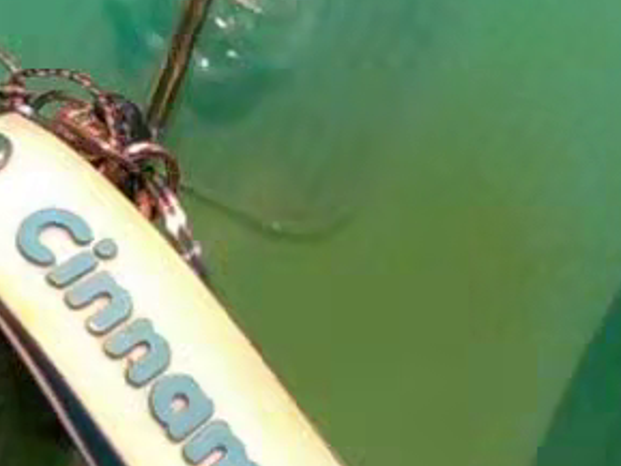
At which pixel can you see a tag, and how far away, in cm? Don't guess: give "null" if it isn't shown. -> [172, 419], 7 cm
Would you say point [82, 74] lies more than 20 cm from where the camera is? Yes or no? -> No.
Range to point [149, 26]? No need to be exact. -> ~11 cm.
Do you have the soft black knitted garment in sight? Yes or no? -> No.
